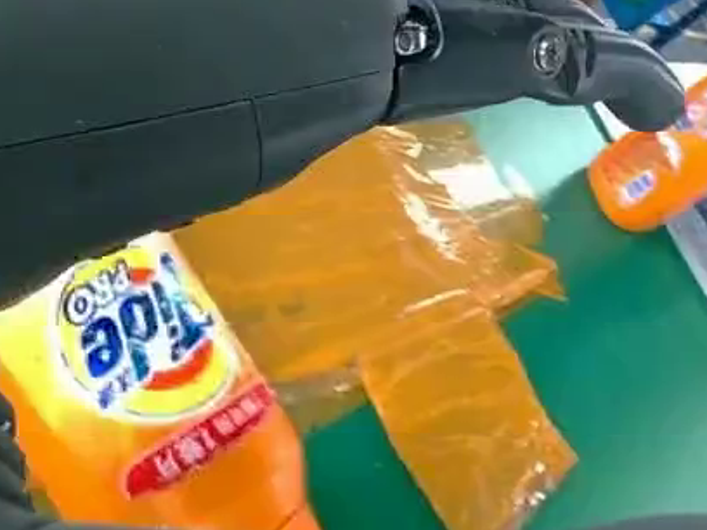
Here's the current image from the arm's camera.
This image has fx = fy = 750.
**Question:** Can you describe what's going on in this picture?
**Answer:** Black robotic fingers reach across the top of a close-up view of a green surface. An orange and yellow Tide package sits beside a crinkled, see-through orange film, and another orange item rests near the edge of the surface. A bit of blue shows in the background.

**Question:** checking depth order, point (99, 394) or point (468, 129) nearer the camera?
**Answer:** Point (99, 394)

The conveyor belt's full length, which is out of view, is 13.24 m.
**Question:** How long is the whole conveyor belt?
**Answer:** The whole conveyor belt is 13.24 m long.

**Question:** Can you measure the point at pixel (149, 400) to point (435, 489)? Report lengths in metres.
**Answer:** Roughly 0.203 m

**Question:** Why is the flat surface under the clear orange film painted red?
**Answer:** It isn't red; the surface under the film is green.

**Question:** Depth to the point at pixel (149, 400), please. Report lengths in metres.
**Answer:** Roughly 0.259 m

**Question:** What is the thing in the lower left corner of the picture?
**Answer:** An orange and yellow Tide detergent package

